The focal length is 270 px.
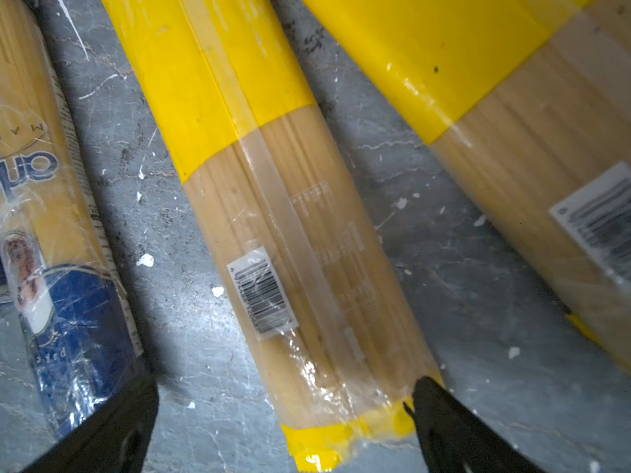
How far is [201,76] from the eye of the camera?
0.384ft

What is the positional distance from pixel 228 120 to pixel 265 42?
36 millimetres

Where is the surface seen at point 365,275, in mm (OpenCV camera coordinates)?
(21, 16, 116)

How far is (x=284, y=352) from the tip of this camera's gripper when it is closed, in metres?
0.018

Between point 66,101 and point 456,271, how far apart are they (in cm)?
25.4

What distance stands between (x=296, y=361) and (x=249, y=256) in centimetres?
4.6

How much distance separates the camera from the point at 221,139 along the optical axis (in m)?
0.116

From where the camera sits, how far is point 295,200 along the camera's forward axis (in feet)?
0.388

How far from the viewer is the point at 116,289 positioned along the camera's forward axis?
145mm

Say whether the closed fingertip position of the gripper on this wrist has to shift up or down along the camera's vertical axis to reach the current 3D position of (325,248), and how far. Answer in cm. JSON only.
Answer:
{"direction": "up", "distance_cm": 4.5}

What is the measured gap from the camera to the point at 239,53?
0.116m

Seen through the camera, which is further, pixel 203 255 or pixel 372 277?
pixel 203 255

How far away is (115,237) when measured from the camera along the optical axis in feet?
0.520

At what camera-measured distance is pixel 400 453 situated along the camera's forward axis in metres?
0.146

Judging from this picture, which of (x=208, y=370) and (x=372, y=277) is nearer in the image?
(x=372, y=277)

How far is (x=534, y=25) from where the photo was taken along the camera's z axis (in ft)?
0.340

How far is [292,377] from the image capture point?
0.110 metres

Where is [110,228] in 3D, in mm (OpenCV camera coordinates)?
(-134, -5, 159)

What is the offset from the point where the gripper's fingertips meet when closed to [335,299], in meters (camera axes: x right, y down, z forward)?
(0.020, -0.025, 0.020)

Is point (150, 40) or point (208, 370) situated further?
point (208, 370)

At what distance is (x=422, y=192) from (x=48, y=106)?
219 mm

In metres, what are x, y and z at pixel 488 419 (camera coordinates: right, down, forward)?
(0.084, 0.085, 0.141)

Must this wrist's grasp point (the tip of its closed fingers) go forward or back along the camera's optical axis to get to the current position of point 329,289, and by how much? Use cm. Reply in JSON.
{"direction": "forward", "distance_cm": 2.0}

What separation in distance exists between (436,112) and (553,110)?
0.124 feet

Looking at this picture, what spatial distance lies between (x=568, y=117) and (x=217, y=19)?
0.144 metres
